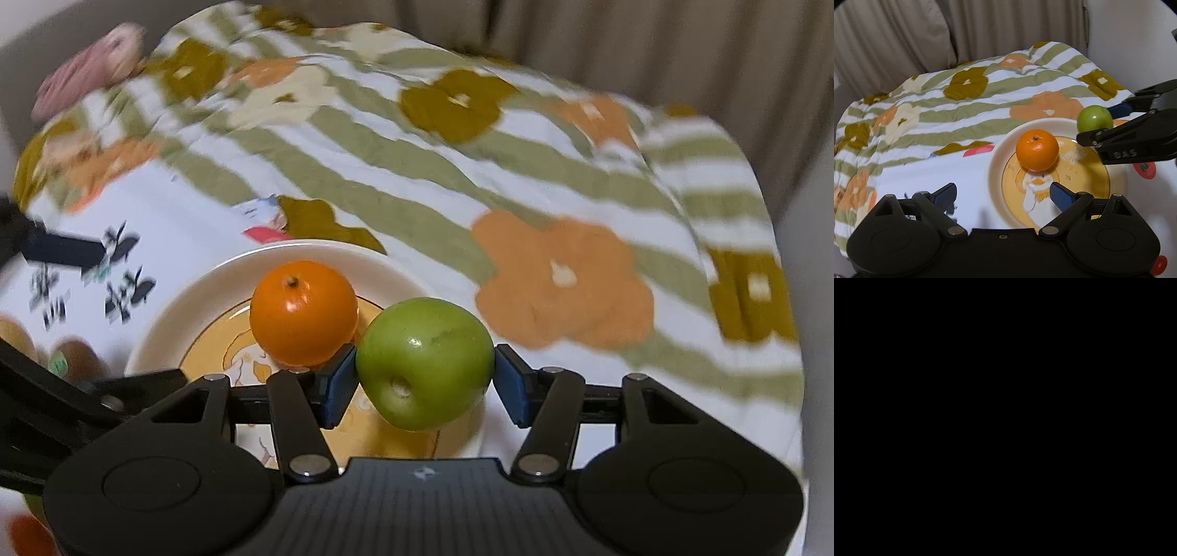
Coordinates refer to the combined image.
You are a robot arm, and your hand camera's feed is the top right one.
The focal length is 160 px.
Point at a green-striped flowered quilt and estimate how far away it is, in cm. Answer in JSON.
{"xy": [984, 96], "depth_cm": 71.3}
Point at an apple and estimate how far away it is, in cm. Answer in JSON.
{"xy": [1094, 122], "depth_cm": 16.9}
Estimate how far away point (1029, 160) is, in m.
0.211
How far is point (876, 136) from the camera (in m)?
0.692
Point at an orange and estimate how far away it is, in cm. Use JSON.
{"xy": [1037, 150], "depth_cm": 20.8}
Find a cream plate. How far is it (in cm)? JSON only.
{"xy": [999, 162], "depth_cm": 23.7}
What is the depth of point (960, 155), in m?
0.301
